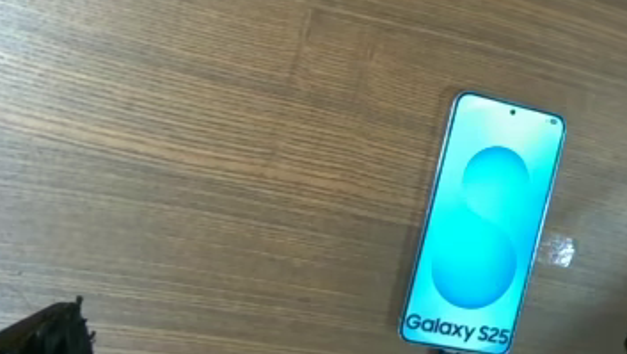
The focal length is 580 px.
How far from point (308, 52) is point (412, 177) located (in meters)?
0.09

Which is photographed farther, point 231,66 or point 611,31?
point 611,31

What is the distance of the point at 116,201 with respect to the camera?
1.011 feet

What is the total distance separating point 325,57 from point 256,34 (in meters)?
0.04

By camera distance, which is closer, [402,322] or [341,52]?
[341,52]

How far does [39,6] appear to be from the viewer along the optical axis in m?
0.29

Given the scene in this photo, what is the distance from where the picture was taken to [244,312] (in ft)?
1.06

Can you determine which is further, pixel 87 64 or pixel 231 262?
pixel 231 262

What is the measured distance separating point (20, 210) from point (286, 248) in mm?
135

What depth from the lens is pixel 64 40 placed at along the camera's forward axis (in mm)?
295

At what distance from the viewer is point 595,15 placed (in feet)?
1.06

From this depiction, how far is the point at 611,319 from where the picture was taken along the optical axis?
0.35 metres

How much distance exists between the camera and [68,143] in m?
0.30

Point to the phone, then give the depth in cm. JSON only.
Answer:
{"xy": [489, 223], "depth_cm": 32.5}

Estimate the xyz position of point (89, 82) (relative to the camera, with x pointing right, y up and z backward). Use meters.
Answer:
(-0.112, 0.048, -0.299)

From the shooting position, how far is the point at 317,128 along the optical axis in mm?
314

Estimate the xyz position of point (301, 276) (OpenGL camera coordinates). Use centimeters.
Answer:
(-0.6, -5.4, -32.4)

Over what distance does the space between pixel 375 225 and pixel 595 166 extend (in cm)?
14.1
